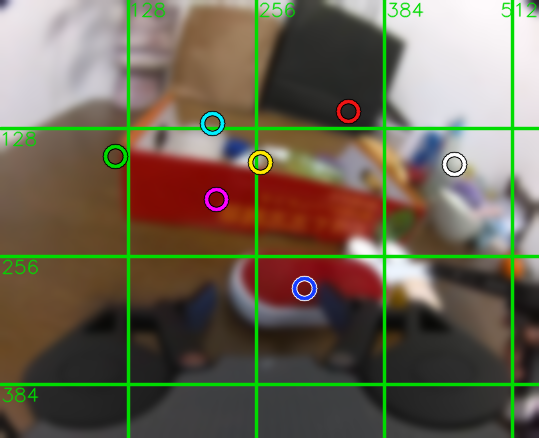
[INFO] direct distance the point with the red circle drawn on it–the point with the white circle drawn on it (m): 0.53
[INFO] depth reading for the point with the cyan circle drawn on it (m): 0.38
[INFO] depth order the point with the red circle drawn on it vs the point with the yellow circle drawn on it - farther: point with the red circle drawn on it
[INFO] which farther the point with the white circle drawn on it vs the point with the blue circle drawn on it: point with the white circle drawn on it
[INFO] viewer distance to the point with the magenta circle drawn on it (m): 0.21
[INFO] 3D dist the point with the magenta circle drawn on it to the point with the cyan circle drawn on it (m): 0.23
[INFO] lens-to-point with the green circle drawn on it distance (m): 0.28
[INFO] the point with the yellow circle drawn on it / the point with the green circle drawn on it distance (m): 0.20
